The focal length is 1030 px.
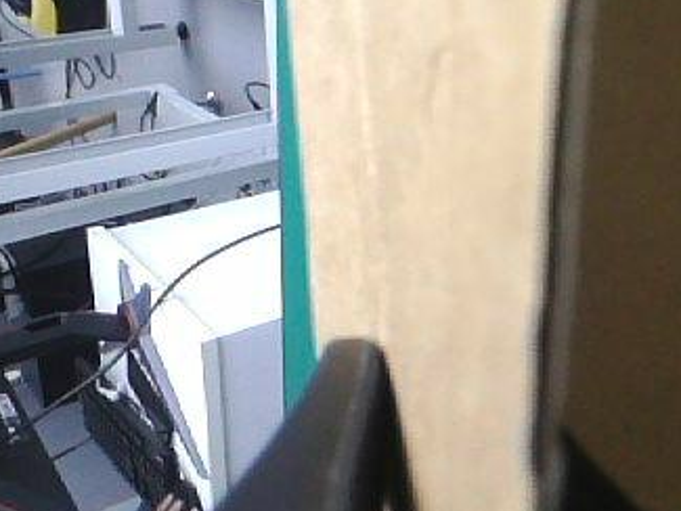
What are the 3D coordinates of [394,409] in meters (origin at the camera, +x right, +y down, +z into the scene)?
(0.005, 0.015, 0.104)

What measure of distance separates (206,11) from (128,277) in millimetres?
1379

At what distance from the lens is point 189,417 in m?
1.472

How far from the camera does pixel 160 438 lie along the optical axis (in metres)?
1.602

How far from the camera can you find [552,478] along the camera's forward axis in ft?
0.283

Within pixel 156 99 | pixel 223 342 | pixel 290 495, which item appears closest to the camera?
pixel 290 495

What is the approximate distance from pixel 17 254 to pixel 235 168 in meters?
0.531

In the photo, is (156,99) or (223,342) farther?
(156,99)

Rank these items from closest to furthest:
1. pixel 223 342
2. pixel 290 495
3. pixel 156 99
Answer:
pixel 290 495 < pixel 223 342 < pixel 156 99

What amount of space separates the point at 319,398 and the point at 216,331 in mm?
1312

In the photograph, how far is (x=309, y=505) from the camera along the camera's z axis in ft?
0.275

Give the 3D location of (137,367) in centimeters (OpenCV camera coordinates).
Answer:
(-30.7, 16.7, 163.7)

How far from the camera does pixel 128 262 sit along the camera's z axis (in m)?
1.619

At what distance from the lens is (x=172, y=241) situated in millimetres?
1634

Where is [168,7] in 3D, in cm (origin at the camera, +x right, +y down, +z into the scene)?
(-50.6, -73.1, 303.1)

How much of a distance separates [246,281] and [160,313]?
0.128 metres

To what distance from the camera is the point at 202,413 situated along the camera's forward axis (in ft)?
4.683

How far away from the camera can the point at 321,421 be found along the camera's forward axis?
3.81 inches

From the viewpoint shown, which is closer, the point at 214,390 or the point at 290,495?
the point at 290,495

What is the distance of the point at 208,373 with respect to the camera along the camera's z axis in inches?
55.13

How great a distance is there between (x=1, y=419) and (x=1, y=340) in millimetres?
111

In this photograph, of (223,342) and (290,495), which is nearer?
(290,495)

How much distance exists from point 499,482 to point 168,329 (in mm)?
1432
